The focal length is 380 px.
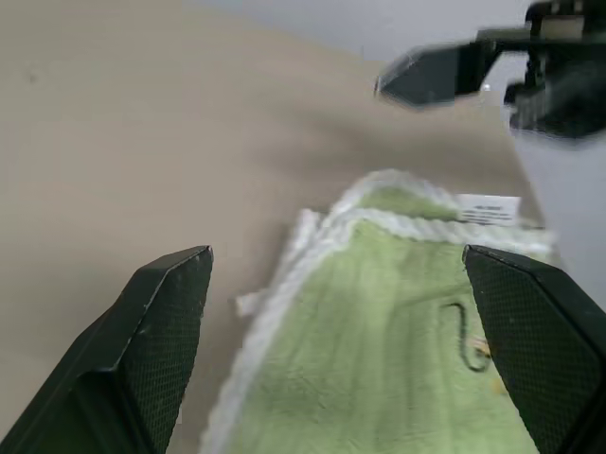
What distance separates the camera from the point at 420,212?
27.3cm

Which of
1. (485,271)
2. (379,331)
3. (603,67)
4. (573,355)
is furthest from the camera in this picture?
(379,331)

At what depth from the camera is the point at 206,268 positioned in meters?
0.101

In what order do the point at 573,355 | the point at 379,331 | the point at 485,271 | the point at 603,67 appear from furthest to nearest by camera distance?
the point at 379,331, the point at 603,67, the point at 485,271, the point at 573,355

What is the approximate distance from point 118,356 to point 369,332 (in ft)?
0.532

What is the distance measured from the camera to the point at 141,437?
0.203 ft

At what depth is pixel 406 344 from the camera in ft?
0.662

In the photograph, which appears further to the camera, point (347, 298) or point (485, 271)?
point (347, 298)

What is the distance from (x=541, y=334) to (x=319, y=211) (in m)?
0.196

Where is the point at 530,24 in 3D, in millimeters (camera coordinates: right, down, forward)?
(123, -111, 198)

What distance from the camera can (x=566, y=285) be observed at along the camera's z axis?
7.0 cm

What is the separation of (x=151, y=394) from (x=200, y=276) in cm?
3.5

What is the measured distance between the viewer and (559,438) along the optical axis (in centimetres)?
6.4

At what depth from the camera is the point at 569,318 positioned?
2.46 inches

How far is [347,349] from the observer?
0.190 m

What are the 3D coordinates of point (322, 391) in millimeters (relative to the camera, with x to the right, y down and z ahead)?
(9, 75, 171)

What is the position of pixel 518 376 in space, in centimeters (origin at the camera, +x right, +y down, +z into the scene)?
(4.5, 3.1, 7.6)

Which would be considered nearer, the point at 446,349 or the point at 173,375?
the point at 173,375

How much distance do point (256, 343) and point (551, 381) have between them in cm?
13.6

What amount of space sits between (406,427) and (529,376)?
0.379 feet

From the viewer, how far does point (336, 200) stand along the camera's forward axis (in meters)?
0.272

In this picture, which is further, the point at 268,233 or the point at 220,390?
the point at 268,233
